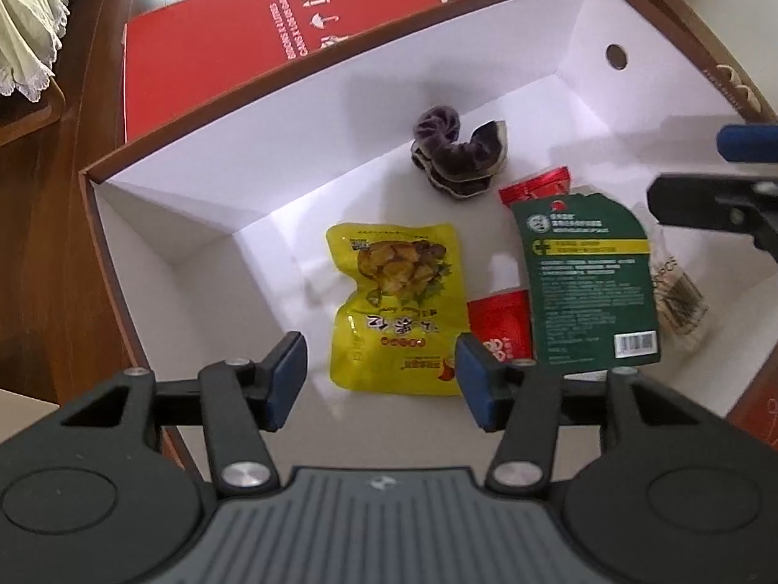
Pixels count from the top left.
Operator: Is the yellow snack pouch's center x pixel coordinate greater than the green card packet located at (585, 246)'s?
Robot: No.
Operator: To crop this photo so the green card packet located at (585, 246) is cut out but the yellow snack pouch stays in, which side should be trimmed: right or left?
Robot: Right.
